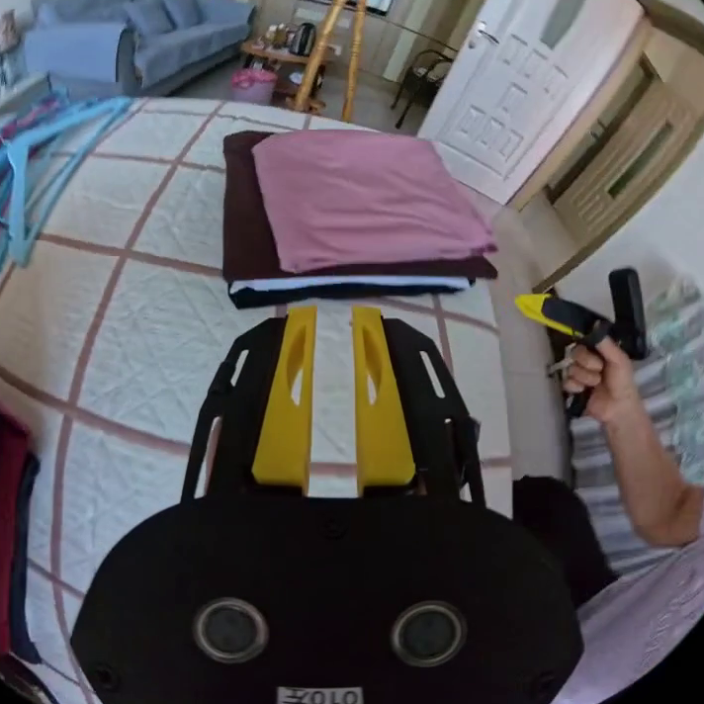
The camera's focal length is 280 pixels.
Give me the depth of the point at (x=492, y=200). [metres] 1.738 metres
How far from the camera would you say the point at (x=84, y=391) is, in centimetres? 16.4 centimetres
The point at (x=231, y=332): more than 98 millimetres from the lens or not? Yes
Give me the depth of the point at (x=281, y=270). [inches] 8.3 inches
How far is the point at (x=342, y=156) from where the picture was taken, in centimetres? 26.5 centimetres
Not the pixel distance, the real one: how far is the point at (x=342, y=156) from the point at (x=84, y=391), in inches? 14.0 inches
